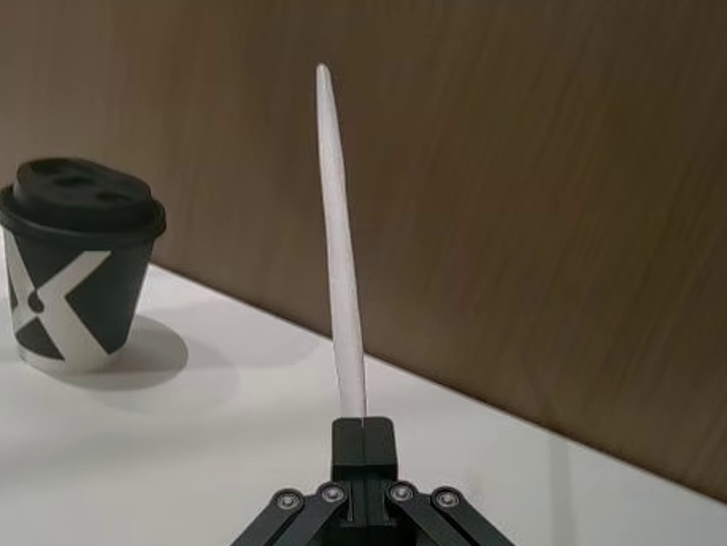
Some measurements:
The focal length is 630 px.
### What's the range from the camera to the point at <129, 356>? No need to be exact.
388 millimetres

### Camera distance of the point at <378, 157>? No need to be exact.
430 millimetres

### Is the point at <624, 492> less than 200 millimetres away from where the picture was taken? Reply YES or NO.
NO

